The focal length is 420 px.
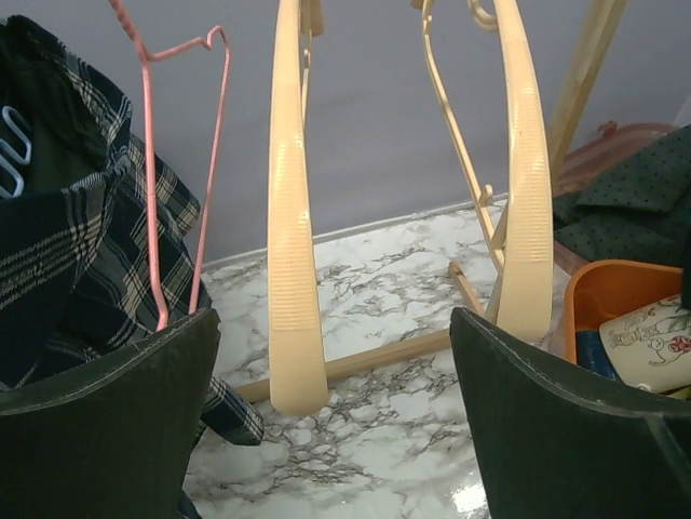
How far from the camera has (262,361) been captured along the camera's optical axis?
65.9 centimetres

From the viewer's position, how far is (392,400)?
1.997 feet

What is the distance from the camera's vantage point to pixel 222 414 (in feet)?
1.33

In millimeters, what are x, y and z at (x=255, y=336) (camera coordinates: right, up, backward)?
(-151, -117, -689)

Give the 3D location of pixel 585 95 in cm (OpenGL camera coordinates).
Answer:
(20.1, 14.3, -35.5)

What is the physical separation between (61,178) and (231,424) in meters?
0.27

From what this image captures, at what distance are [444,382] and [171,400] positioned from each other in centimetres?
56.1

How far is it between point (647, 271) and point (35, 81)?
67.4 centimetres

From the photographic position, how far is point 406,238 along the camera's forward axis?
80.7 centimetres

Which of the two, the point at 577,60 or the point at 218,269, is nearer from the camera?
the point at 577,60

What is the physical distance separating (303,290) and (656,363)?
513mm

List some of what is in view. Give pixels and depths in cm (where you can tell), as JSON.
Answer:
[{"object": "pink wire hanger", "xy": [151, 162]}, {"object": "navy-and-white plaid garment", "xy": [65, 249], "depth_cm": 22.4}]

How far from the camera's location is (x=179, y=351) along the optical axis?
0.383ft

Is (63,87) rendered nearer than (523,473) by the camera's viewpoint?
No

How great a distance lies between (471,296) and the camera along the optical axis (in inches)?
27.21

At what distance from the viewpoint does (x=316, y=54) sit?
586mm

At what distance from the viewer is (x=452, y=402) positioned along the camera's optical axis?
601mm

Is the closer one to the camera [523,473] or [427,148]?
[523,473]
